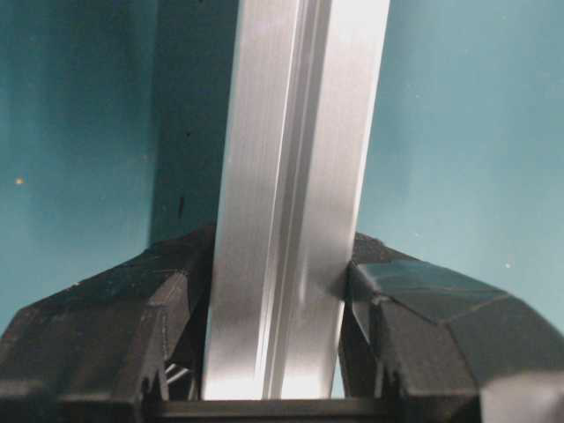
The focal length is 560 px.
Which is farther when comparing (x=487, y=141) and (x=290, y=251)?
(x=487, y=141)

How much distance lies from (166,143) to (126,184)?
0.02 m

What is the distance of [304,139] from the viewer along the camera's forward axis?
11.4 cm

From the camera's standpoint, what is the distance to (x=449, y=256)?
17.9cm

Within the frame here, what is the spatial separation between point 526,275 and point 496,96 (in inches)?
2.32

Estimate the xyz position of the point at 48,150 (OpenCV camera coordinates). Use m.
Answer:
(-0.065, -0.017, 0.163)

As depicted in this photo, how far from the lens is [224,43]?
15.9 centimetres

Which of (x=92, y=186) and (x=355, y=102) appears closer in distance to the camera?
(x=355, y=102)

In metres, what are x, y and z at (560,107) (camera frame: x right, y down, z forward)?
(0.088, -0.031, 0.171)

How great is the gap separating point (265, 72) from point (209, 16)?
0.06 m

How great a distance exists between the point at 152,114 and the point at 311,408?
0.359 ft

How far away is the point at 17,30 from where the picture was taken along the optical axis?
156 millimetres

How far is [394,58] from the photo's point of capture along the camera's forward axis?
0.17 meters

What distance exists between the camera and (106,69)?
159mm

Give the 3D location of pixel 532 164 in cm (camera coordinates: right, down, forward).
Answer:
(8.1, -1.4, 17.4)

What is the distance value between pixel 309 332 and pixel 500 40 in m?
0.11

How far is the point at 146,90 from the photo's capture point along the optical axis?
161 mm

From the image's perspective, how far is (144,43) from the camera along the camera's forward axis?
15.8 cm

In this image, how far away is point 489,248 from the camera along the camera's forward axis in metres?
0.18
